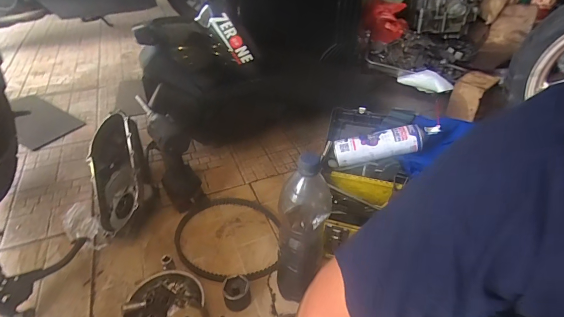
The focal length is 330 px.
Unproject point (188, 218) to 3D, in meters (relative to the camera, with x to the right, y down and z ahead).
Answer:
(-0.234, 0.152, 0.828)

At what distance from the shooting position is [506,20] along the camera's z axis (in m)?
1.457

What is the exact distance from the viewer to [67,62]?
1593 mm

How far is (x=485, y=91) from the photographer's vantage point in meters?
1.061

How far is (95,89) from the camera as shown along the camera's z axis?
1399 mm

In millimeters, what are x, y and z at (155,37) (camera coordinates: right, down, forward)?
(-328, -314, 853)

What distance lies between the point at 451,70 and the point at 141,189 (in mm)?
1257

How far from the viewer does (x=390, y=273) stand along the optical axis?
25.2 cm

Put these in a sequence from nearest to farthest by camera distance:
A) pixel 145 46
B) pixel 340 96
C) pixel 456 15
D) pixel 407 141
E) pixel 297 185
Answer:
pixel 297 185 < pixel 407 141 < pixel 145 46 < pixel 340 96 < pixel 456 15

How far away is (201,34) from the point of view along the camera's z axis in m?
0.869

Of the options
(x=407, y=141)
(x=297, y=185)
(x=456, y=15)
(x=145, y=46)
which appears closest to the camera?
(x=297, y=185)

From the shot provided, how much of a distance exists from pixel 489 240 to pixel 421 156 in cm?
60.2

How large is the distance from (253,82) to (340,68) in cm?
40.1

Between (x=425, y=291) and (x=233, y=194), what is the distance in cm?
70.5

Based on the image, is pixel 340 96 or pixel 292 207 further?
pixel 340 96

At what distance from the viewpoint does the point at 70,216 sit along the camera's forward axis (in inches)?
32.46

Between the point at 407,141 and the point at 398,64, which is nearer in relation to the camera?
the point at 407,141

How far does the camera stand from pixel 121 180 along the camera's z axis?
85.1cm

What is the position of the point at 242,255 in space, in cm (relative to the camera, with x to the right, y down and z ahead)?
(-9.0, 22.2, 75.8)

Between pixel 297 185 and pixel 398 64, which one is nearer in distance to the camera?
pixel 297 185

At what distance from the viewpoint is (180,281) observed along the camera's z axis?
0.667 meters

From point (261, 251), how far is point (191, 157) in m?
0.425

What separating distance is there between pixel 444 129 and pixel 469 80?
0.476 m
